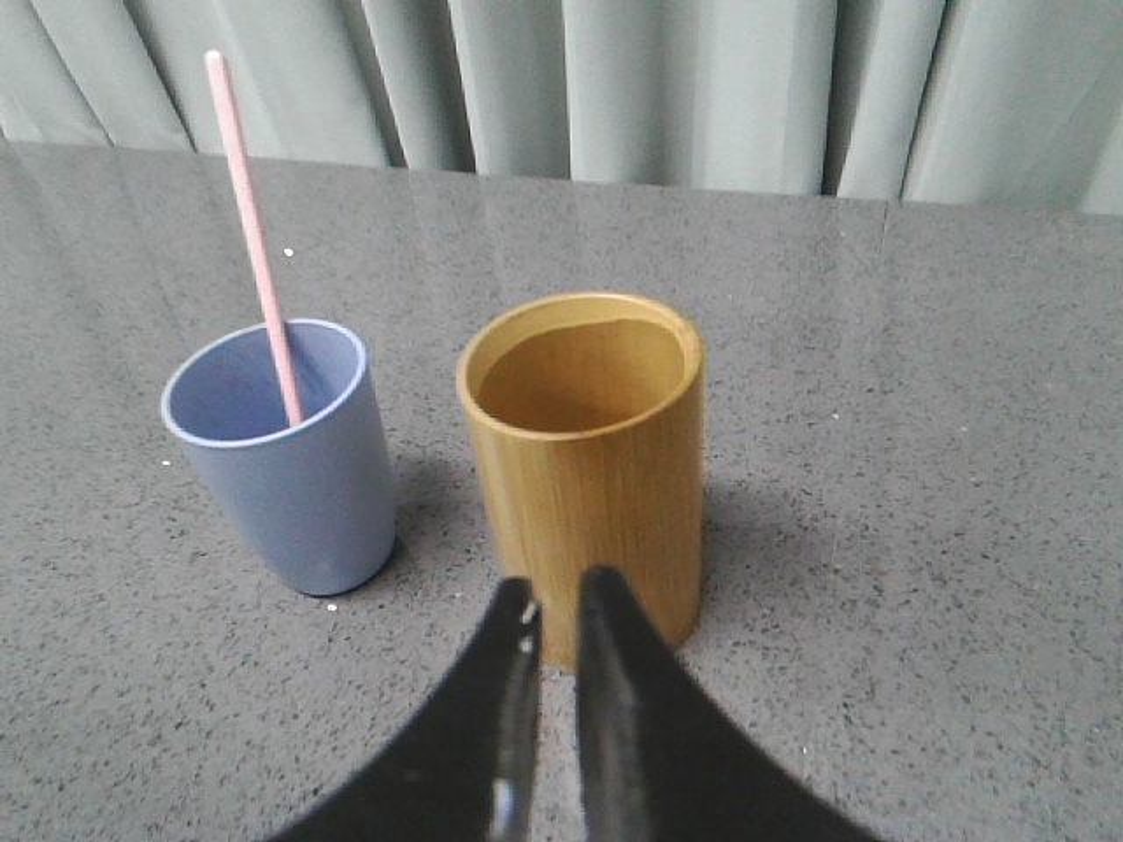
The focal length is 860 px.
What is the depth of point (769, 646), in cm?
34.1
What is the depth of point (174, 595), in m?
0.393
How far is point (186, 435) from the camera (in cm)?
31.0
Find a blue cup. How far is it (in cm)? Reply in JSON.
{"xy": [306, 490], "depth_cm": 32.6}
